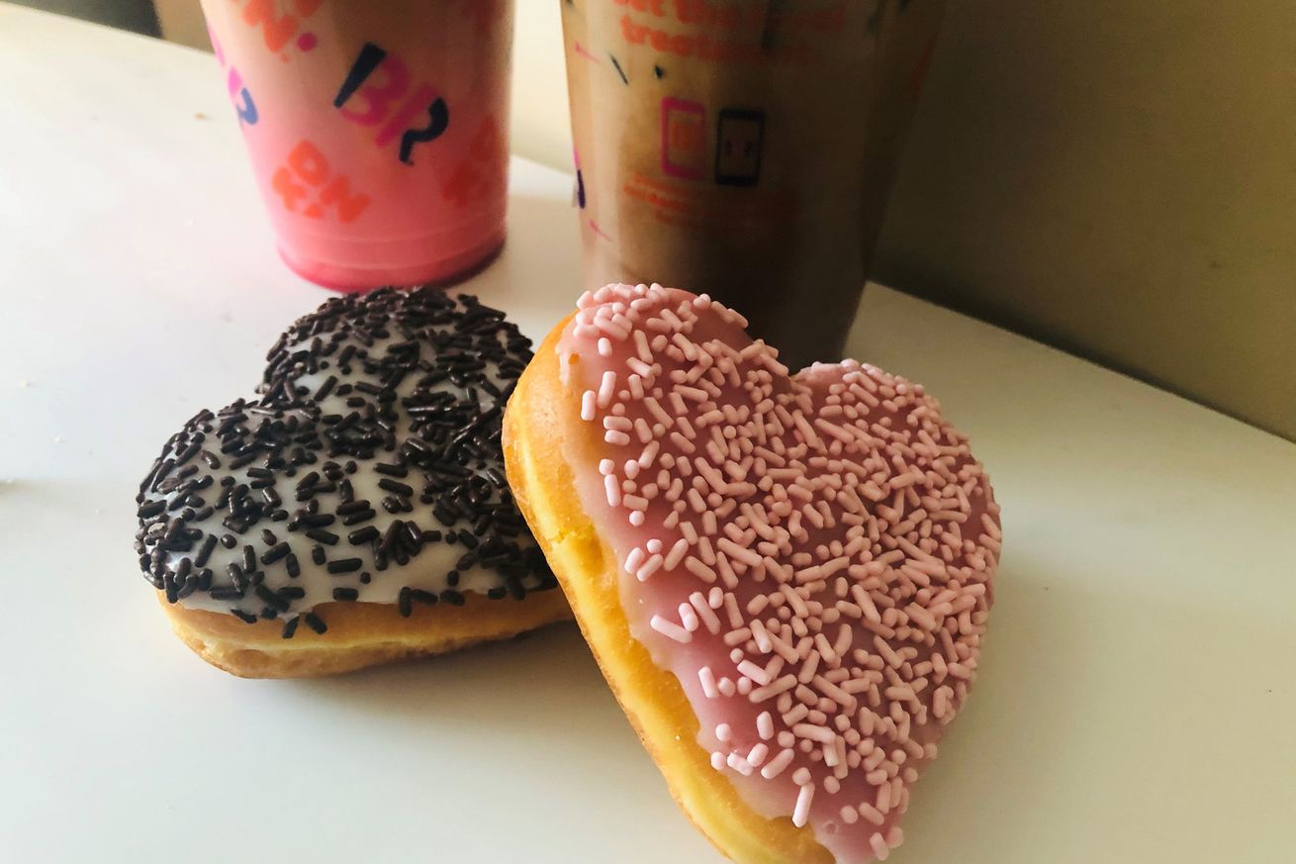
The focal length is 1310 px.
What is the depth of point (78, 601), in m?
0.259
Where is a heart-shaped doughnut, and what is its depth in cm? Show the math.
Pixel: (350, 499)
Edge pixels: (183, 638), (529, 342)
Size in pixels = sqrt((529 - 183)^2 + (638 - 342)^2) = 455 px
Physical size ≈ 8.6 cm
Distance = focal length * physical size / size in pixels = 1310 * 8.6 / 455 = 24.8 cm
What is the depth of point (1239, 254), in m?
0.301
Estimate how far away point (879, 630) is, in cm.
22.6
